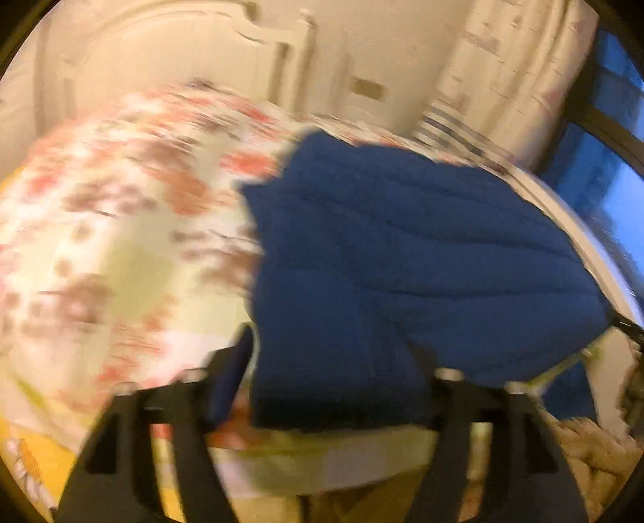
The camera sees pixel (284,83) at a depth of 36.6 inches.
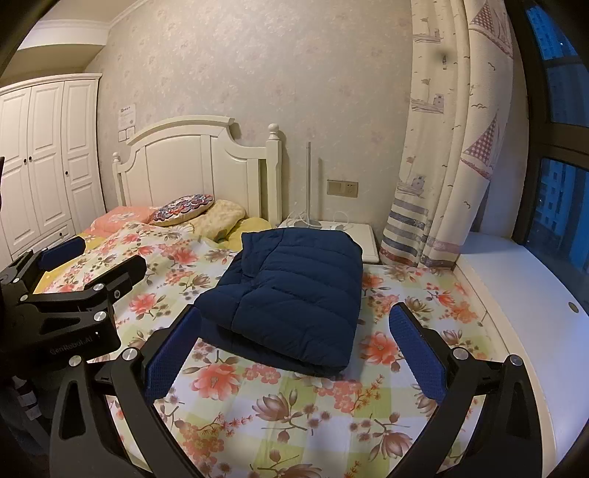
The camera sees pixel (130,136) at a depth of 53.3 inches.
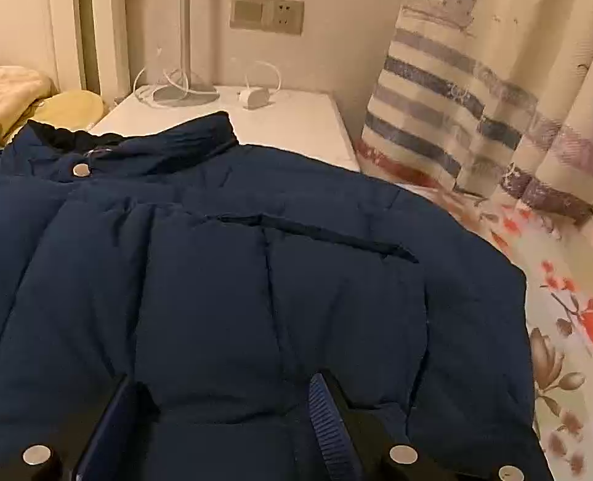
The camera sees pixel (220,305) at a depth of 5.2 inches.
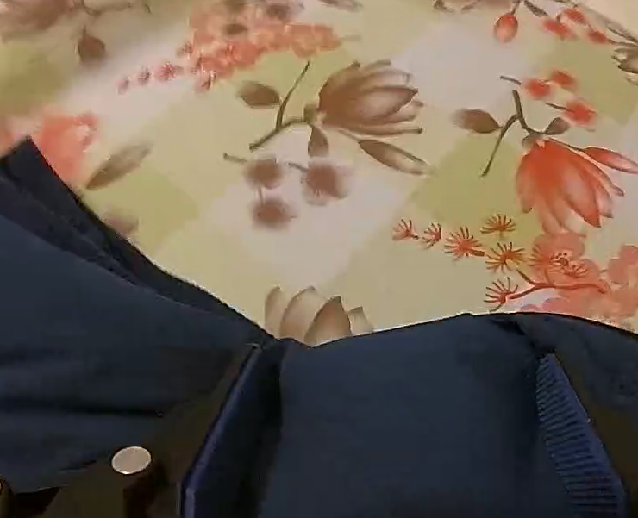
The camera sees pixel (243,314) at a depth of 8.6 inches.
